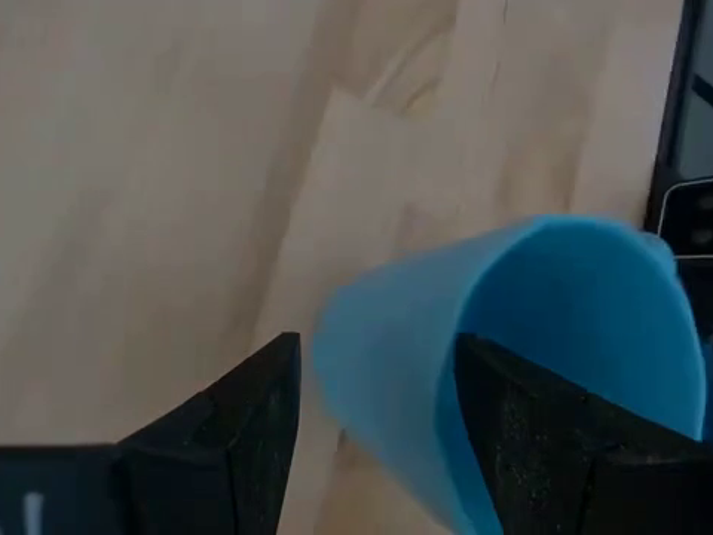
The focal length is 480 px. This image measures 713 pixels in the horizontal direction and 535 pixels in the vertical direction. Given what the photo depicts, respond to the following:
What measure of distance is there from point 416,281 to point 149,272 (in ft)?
0.32

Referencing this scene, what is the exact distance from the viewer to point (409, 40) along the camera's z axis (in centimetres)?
21.6

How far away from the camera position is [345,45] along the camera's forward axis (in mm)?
202

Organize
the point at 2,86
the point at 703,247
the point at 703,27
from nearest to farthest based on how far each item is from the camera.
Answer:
the point at 2,86
the point at 703,247
the point at 703,27

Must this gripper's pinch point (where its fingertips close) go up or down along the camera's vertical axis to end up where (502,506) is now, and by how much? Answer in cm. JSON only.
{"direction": "down", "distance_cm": 2.1}

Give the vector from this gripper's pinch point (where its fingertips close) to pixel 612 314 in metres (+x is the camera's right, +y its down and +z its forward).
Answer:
(0.070, -0.006, 0.035)

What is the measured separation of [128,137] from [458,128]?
0.464 feet

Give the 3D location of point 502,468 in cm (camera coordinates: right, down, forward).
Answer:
(2.5, 3.4, 8.2)

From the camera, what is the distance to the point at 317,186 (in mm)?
194

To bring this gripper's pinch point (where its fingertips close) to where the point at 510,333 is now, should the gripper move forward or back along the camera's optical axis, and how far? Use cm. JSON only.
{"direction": "forward", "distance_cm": 6.0}

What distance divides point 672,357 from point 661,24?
0.821 feet

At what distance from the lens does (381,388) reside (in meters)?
0.12

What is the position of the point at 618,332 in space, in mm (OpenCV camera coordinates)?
(79, 19, 146)

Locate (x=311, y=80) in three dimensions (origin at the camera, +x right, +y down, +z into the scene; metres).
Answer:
(-0.019, -0.076, 0.195)

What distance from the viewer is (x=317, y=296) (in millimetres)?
192

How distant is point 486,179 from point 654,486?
0.639 ft

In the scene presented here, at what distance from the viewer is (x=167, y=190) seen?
0.17 m

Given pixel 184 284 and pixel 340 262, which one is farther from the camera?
pixel 340 262

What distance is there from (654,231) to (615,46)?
0.11 metres

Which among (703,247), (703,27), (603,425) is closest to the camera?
(603,425)

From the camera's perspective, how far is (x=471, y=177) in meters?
0.23

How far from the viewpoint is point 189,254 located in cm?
17.1

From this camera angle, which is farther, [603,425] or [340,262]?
[340,262]

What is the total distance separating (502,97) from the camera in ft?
0.78

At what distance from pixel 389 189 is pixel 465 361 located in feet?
0.40

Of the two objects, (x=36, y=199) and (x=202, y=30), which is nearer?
(x=36, y=199)

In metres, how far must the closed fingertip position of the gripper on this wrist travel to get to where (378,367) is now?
0.02
